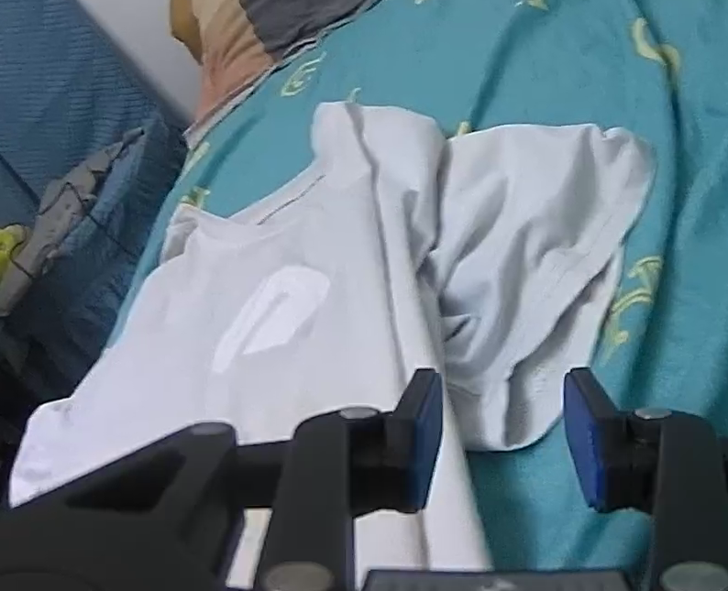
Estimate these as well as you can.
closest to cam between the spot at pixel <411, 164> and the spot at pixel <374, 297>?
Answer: The spot at pixel <374, 297>.
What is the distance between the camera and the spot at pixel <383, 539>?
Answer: 23.6 cm.
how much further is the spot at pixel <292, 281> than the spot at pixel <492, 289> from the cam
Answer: 11.4 cm.
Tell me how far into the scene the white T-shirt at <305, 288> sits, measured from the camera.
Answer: 40.0 cm.
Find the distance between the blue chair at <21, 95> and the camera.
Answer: 128.9 cm.
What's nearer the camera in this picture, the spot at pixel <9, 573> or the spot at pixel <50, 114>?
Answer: The spot at pixel <9, 573>.
